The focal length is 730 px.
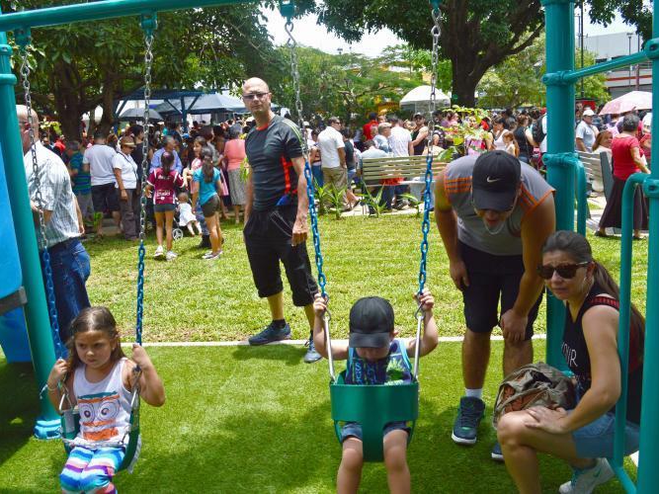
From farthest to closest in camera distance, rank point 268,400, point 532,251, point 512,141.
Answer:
point 512,141 → point 268,400 → point 532,251

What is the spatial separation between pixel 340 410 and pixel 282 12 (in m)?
1.87

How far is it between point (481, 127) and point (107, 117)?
8.07 m

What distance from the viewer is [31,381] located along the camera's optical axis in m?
5.45

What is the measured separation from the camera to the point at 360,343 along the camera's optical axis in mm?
3206

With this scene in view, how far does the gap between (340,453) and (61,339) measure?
86.1 inches

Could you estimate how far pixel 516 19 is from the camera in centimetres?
2238

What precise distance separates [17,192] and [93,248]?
7507mm

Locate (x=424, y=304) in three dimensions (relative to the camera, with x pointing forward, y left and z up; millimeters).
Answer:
(3326, -433, -264)

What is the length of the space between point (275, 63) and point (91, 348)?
13.2m

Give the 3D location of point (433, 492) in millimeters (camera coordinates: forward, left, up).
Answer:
(3546, -504, -1194)

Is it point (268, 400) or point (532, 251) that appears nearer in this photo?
point (532, 251)

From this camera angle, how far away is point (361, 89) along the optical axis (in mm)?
36445

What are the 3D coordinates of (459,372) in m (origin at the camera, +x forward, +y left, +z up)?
(5.07, -0.91, -0.87)

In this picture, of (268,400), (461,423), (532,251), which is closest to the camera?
(532,251)

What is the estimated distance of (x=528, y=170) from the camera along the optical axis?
3.42m

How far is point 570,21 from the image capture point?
10.8ft

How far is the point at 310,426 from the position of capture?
14.3 feet

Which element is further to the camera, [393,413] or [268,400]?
[268,400]

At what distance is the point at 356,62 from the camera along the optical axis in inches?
1509

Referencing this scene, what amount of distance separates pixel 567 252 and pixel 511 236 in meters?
0.82

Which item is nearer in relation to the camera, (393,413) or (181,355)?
(393,413)

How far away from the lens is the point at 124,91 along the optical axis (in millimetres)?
17872
